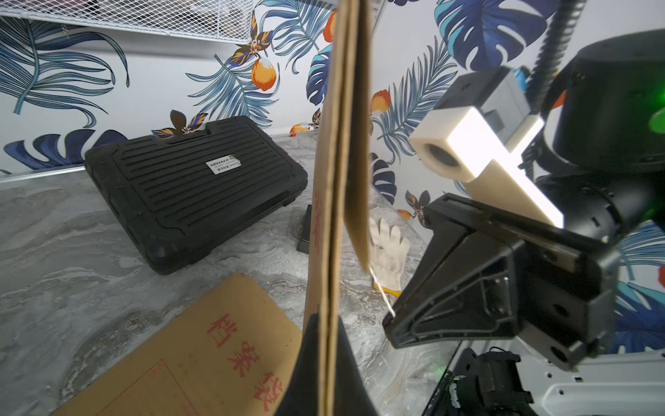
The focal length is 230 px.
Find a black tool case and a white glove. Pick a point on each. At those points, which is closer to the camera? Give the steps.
Black tool case: at (195, 188), depth ≈ 45.1 cm
White glove: at (388, 248), depth ≈ 62.1 cm
Comparison: 45.1 < 62.1
Closer to the camera: black tool case
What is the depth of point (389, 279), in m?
0.56
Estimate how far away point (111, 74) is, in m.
0.42
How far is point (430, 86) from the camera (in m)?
0.64
